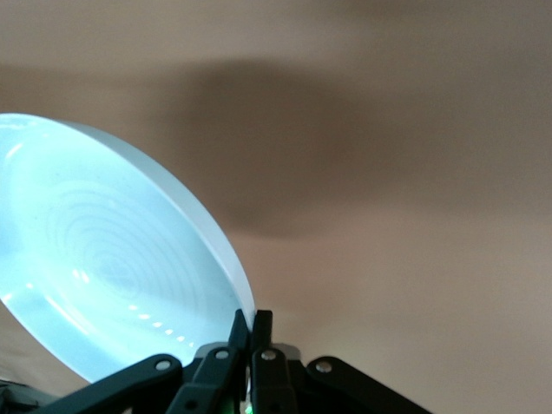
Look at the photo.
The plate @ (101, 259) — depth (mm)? 179 millimetres
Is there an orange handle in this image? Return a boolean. false
